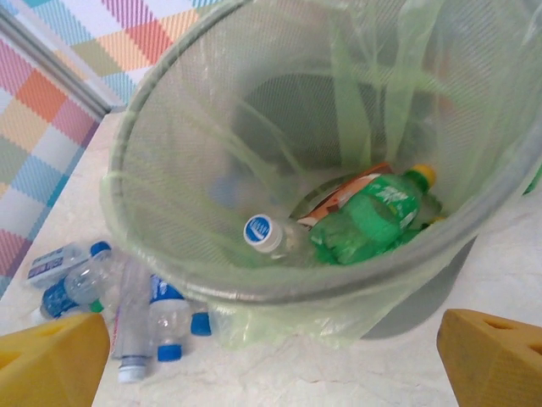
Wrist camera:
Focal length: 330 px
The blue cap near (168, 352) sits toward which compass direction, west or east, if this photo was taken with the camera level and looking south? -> east
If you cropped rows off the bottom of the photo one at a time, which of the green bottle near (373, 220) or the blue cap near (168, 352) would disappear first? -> the blue cap
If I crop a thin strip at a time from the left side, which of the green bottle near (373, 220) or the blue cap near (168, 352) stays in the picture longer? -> the green bottle
